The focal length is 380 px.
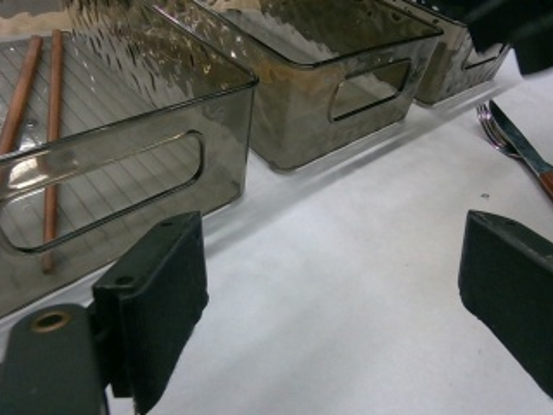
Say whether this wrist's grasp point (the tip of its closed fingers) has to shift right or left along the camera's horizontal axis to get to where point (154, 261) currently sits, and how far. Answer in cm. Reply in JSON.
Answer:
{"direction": "left", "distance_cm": 4.2}

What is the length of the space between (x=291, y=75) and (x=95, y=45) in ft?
0.68

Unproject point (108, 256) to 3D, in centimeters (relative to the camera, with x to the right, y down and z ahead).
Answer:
(-7.8, 2.3, 18.1)

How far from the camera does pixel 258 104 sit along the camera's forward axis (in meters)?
0.23

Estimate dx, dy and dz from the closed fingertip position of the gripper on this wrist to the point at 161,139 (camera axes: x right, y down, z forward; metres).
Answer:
(-0.065, -0.036, 0.047)

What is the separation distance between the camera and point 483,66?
0.37 meters

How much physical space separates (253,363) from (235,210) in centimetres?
9.2

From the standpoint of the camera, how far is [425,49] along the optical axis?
267 mm

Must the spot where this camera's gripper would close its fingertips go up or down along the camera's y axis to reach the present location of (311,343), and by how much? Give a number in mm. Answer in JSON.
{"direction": "down", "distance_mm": 55}

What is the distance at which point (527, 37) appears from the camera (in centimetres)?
16.4

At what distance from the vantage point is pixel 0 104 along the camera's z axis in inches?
10.41

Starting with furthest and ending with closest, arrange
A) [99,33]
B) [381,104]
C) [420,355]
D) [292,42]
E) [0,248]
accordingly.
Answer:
[292,42], [99,33], [381,104], [420,355], [0,248]

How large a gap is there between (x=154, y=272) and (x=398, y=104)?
270mm

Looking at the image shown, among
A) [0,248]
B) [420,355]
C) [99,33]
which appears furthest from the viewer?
[99,33]

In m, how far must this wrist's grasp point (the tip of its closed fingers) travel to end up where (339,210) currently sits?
0.12

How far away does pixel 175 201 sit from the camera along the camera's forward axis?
190 mm

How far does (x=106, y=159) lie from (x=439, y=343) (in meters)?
0.17

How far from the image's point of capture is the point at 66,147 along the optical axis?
0.435 feet

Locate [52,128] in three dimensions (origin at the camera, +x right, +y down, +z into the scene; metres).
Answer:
(-0.141, -0.050, 0.247)

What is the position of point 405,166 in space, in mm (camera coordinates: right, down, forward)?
(97, -31, 277)

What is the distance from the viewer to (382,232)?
226mm

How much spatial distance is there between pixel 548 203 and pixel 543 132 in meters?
0.12

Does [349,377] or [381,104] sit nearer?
[349,377]

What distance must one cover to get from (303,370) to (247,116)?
4.80 inches

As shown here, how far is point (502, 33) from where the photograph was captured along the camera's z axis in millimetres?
212

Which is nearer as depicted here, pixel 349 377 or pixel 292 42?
pixel 349 377
